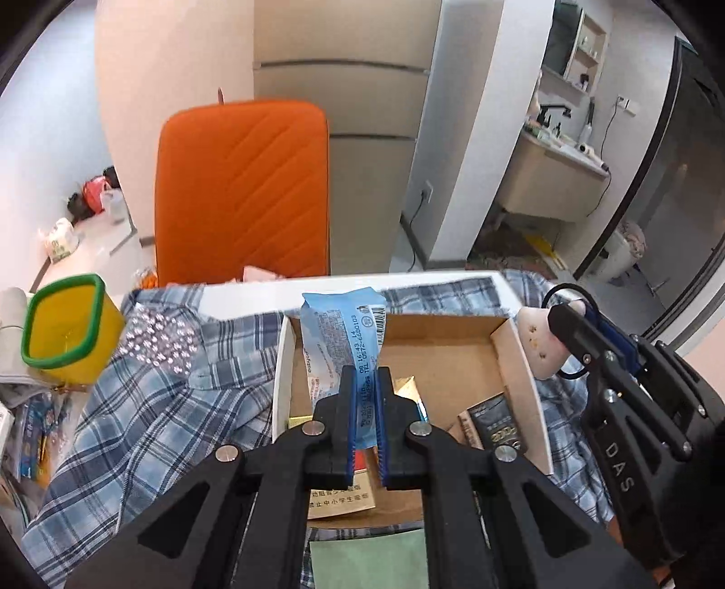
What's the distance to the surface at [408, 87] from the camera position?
25.1 in or so.
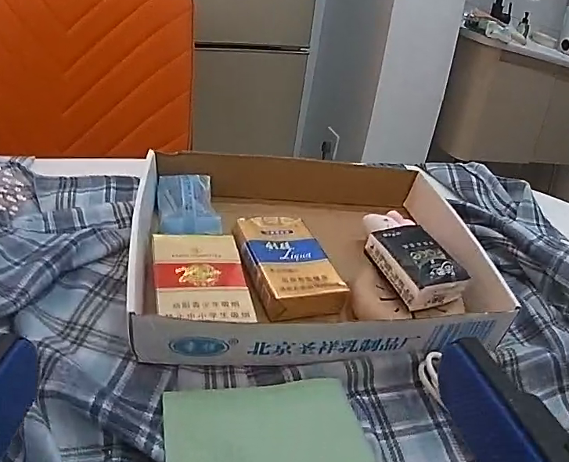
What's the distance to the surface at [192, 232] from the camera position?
12.6 in or so.
